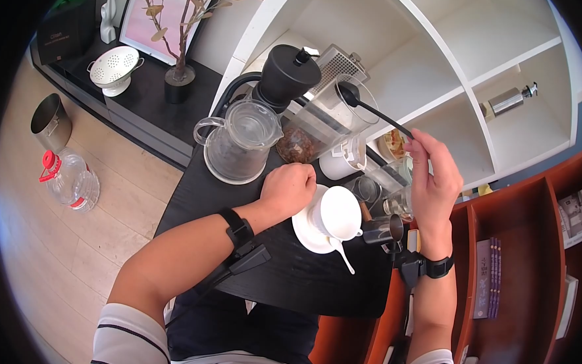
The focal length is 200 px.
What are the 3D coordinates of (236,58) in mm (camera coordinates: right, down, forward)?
(-121, -267, 367)

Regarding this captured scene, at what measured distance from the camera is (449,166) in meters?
0.183

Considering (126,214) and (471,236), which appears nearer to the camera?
(471,236)

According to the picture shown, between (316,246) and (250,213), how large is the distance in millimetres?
164

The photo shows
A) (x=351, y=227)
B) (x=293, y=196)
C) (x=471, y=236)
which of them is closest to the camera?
(x=293, y=196)

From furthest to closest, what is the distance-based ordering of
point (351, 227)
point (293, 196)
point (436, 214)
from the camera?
point (351, 227) > point (293, 196) > point (436, 214)

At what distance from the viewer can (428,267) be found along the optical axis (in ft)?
0.794

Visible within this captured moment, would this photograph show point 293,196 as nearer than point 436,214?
No

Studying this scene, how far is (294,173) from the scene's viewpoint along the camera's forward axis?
344mm

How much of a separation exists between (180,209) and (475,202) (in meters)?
0.818

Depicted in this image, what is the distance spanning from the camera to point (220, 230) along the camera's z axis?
0.849 ft

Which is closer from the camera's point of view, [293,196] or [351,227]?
[293,196]

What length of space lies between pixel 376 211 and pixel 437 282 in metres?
0.338

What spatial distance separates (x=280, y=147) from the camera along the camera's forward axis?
42.4 cm

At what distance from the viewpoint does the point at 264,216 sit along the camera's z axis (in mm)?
298

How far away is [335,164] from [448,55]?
36.0 centimetres

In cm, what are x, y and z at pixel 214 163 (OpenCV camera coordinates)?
(-12.5, -3.0, 31.5)

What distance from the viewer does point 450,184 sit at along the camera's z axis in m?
0.182

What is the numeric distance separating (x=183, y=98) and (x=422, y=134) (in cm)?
82.7

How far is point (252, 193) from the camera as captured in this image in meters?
0.369

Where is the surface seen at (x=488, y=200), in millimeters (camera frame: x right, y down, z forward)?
(705, 61, 462)

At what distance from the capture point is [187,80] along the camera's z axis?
24.17 inches

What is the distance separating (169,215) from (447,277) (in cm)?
46.4
